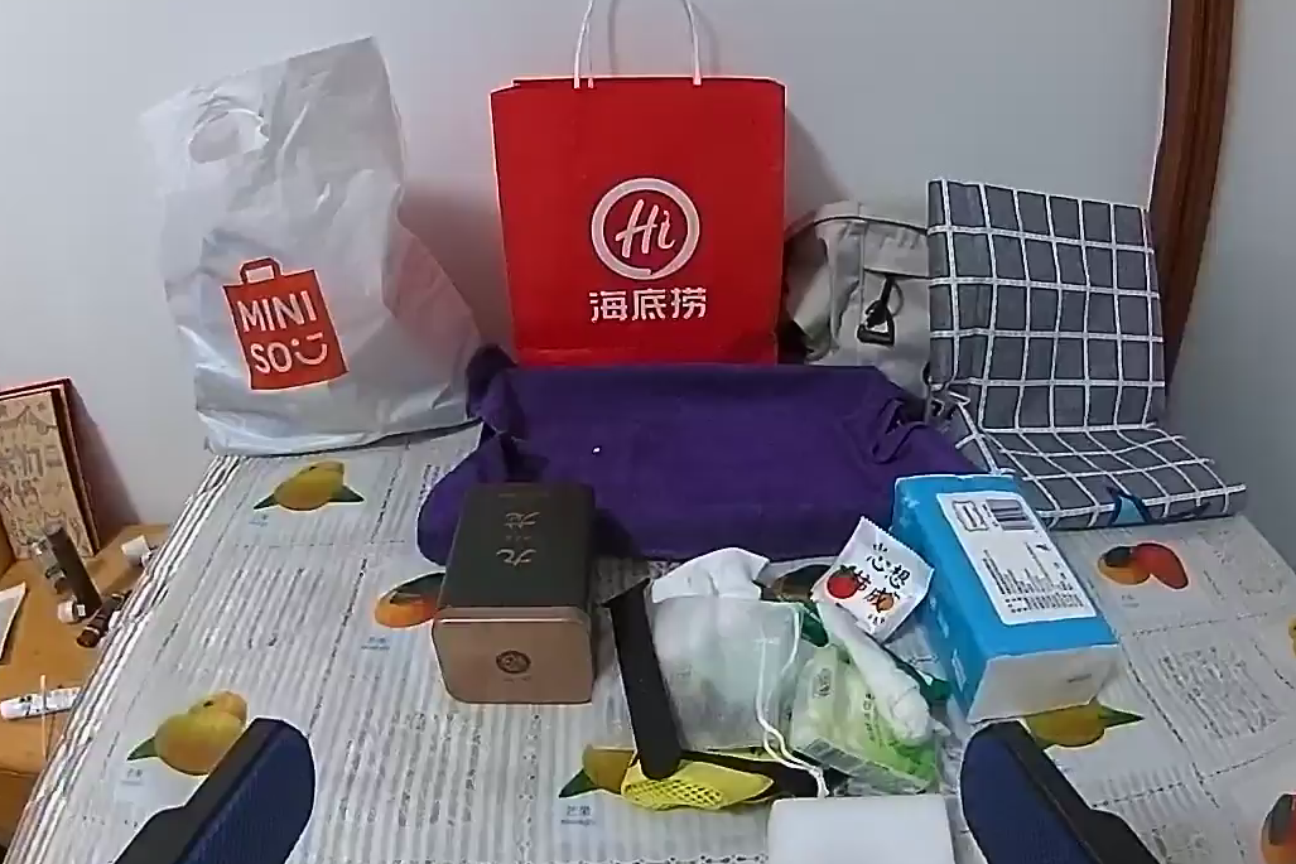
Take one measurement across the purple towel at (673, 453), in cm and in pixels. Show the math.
True size ≈ 35.5 cm
Endpoints: (471, 454), (959, 452)
Size in pixels = √((959 − 471)² + (454 − 452)²) = 488 px
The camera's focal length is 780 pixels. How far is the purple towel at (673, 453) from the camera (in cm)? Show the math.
Depth = focal length × true size / size in pixels = 780 × 35.5 / 488 = 56.7 cm
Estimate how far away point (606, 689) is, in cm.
42.1
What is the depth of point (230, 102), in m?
0.422
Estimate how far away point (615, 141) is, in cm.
54.9
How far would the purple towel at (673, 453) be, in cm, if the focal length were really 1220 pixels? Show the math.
Depth = focal length × true size / size in pixels = 1220 × 35.5 / 488 = 88.8 cm
